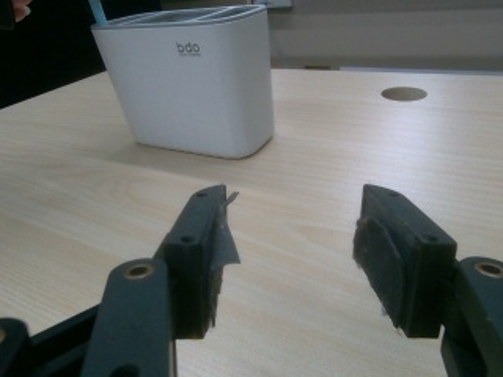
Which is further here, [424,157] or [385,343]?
[424,157]

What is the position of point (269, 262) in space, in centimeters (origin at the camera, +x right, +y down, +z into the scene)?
(1.1, 4.3, 19.4)

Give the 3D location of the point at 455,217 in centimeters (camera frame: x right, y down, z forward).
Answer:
(12.5, 1.8, 20.4)

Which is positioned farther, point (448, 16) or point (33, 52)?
point (448, 16)

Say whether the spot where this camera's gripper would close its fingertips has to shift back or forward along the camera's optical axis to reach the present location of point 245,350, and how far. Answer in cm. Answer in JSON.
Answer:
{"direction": "forward", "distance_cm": 4.0}

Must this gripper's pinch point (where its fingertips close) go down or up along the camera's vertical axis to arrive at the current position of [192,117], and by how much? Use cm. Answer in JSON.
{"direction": "up", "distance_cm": 6.9}

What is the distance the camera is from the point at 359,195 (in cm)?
23.6

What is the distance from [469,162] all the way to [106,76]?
58.9 centimetres

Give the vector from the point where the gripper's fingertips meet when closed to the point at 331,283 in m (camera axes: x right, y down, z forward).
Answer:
(0.029, 0.041, 0.064)

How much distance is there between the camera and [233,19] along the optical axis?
0.236 metres

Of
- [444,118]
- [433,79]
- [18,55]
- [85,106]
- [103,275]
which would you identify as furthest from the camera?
[18,55]

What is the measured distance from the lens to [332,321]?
15.8cm

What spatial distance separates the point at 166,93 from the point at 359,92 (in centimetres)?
23.5

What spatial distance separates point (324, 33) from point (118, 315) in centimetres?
171.8

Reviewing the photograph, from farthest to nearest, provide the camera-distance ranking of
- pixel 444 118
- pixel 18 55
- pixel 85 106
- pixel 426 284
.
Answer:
pixel 18 55, pixel 85 106, pixel 444 118, pixel 426 284

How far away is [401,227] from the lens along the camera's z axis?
0.257 feet

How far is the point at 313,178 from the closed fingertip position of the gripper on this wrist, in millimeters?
154

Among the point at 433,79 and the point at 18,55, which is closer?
the point at 433,79

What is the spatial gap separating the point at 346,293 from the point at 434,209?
0.090m

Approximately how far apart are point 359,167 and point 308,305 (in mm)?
135

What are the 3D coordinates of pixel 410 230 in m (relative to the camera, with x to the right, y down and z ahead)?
(0.036, 0.009, 0.075)

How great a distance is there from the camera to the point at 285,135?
328mm

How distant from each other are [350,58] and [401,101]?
133.7 centimetres

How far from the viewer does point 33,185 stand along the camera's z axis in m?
0.308

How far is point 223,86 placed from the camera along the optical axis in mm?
258

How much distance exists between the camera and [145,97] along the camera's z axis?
0.304m

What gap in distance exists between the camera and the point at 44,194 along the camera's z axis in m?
0.293
